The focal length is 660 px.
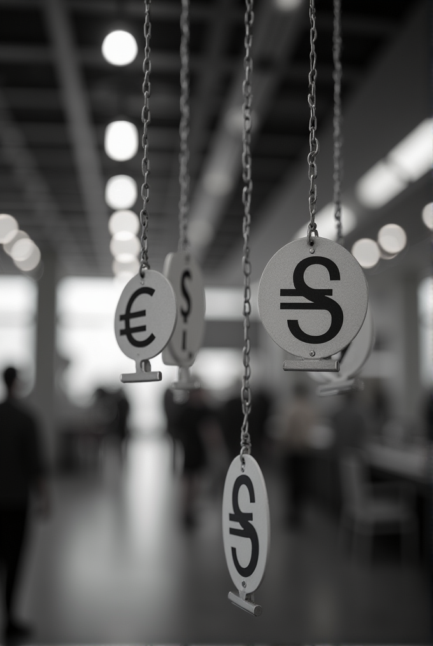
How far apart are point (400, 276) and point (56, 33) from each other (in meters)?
9.22

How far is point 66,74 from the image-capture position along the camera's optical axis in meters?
5.15

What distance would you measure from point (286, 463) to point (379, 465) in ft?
4.01

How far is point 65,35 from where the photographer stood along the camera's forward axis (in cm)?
452

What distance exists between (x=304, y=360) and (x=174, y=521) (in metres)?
7.05

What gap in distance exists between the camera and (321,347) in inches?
49.5

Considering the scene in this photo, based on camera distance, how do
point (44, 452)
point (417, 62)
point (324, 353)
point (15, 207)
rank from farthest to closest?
point (44, 452) → point (15, 207) → point (417, 62) → point (324, 353)

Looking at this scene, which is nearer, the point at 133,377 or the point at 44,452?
the point at 133,377

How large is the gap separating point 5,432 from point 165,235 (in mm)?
7210

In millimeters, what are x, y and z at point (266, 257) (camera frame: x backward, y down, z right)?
(-10773, -1066, 817)

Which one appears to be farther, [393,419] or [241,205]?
[393,419]

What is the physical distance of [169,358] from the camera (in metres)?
1.81

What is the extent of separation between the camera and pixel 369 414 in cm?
1053

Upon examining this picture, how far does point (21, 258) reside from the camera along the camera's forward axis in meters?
11.5

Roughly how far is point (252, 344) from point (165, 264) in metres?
16.0

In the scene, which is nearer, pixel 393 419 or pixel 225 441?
pixel 225 441

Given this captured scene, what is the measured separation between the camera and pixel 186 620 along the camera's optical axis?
4.42 metres

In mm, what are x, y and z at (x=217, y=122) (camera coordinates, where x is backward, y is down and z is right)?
(-6285, -1915, 9)

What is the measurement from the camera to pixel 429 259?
33.1 feet

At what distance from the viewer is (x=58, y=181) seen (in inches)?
326

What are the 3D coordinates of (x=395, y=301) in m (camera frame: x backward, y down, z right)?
(-12.95, -0.43, 3.52)

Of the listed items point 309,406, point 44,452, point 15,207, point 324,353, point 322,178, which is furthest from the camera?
point 44,452

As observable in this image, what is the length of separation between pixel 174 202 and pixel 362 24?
4.94m
